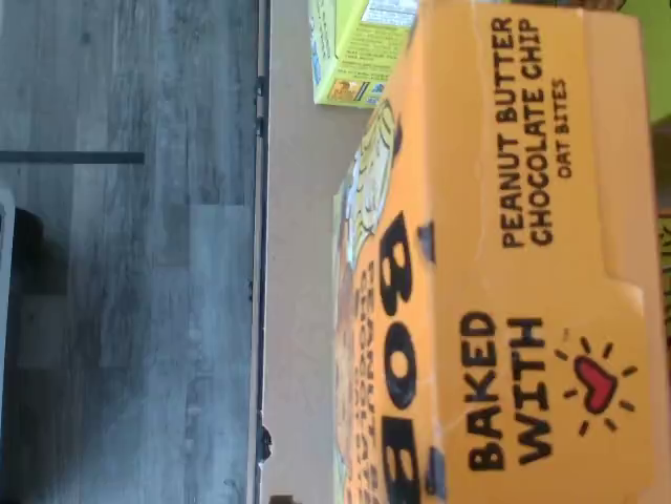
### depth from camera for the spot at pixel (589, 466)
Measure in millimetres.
114 millimetres

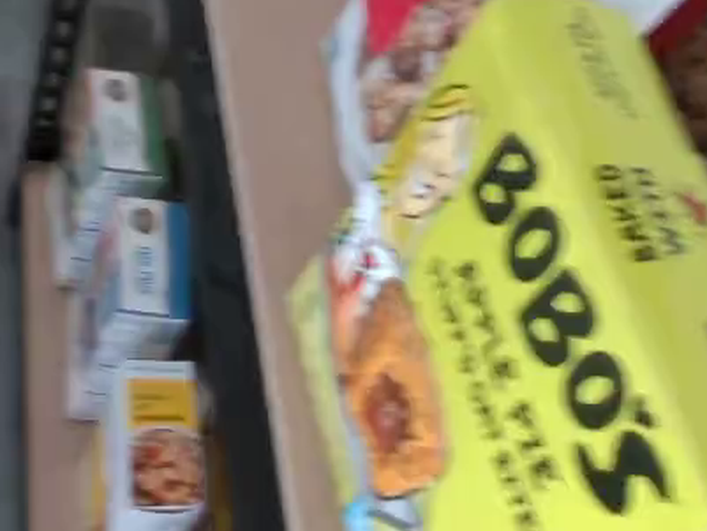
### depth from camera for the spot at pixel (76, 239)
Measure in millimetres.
1041 millimetres

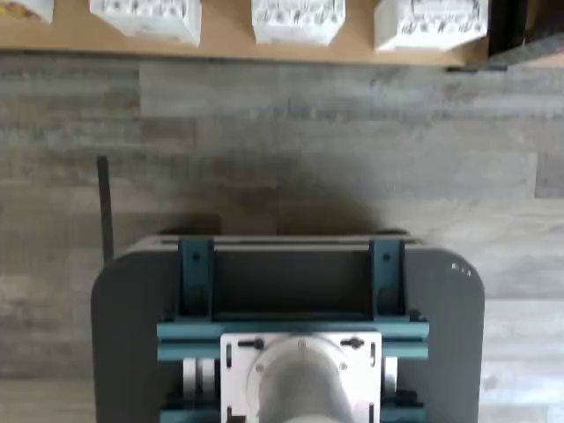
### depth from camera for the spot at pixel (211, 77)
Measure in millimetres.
952 millimetres

